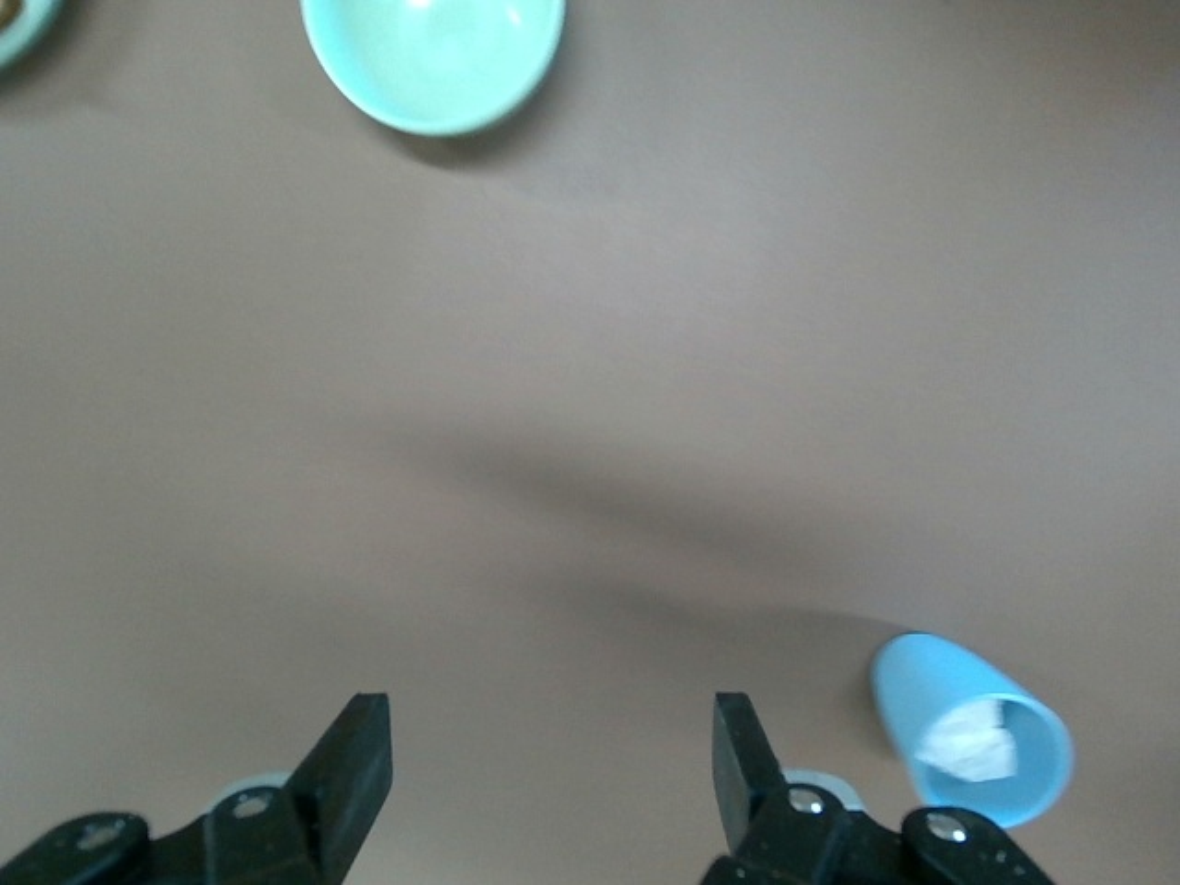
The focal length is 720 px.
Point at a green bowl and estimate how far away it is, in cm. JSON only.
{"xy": [428, 65], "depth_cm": 40.7}
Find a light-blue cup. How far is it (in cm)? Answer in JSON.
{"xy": [924, 673], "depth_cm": 40.6}
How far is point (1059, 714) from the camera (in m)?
0.465
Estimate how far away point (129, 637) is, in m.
0.489
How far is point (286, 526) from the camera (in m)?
0.470
